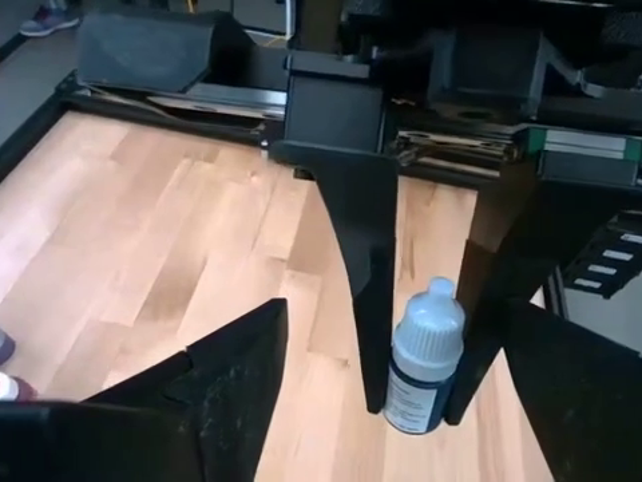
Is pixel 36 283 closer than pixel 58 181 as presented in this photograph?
Yes

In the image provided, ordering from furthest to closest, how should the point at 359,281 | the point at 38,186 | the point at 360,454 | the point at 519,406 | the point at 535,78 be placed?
the point at 38,186
the point at 519,406
the point at 360,454
the point at 359,281
the point at 535,78

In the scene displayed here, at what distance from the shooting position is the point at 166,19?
99 mm

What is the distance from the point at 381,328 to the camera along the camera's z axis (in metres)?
0.117

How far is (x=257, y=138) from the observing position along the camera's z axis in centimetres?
66.5

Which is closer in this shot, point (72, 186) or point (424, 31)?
point (424, 31)

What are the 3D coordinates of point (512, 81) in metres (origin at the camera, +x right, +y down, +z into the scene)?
(0.040, -0.033, 0.087)

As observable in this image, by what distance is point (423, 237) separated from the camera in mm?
594

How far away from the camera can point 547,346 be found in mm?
83

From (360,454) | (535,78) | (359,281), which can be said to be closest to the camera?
(535,78)

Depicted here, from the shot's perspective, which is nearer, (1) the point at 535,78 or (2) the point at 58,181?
(1) the point at 535,78

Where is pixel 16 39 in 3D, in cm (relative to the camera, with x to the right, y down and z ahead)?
(-158.7, -105.3, 237.7)

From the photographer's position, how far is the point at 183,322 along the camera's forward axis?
489 millimetres

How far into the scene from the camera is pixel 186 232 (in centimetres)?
56.8

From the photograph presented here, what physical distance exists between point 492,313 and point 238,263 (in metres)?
0.455

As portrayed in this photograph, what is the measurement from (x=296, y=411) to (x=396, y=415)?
33.6 cm

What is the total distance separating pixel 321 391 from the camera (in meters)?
0.449

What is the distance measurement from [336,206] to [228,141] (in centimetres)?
61.4

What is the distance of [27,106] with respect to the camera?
2048 millimetres

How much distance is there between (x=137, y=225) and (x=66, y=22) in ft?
8.319

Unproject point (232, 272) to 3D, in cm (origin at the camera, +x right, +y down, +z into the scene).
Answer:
(-10.7, 3.8, 53.4)

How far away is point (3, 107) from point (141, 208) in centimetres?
194.1

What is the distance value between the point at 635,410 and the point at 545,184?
1.94 inches
